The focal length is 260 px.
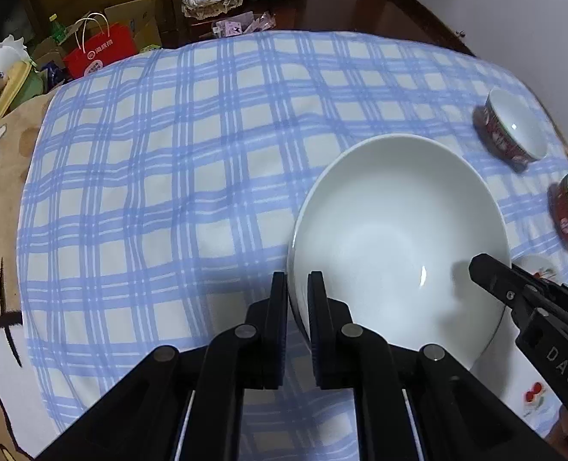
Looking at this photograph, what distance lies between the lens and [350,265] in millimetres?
157

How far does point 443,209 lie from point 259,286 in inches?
5.49

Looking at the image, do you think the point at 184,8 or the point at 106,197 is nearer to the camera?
the point at 106,197

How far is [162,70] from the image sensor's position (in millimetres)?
251

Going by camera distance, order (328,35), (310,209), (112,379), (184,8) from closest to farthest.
(310,209) → (112,379) → (328,35) → (184,8)

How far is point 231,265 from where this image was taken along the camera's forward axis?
0.196 meters

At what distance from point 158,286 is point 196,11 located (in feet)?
3.612

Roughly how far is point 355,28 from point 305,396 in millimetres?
1499

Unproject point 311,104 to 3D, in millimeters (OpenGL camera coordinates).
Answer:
(26, 124, -238)

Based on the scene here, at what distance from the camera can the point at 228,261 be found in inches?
7.74

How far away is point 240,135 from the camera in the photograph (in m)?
0.232

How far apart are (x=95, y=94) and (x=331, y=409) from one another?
16.35 inches

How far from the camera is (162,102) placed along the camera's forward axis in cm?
24.4

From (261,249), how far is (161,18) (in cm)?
124.8

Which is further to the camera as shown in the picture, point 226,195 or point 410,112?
point 410,112

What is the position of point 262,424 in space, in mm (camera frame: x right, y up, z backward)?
(-19, -147, -160)

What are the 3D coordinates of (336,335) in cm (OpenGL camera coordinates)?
(1.6, -3.3, -7.8)

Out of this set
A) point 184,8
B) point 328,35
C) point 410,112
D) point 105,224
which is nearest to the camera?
point 105,224

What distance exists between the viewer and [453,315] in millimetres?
141

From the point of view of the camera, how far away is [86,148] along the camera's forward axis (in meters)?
0.216

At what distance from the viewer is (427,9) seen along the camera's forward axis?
1.104 meters

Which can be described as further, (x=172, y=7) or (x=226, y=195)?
(x=172, y=7)

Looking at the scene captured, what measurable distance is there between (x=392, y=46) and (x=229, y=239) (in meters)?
0.342
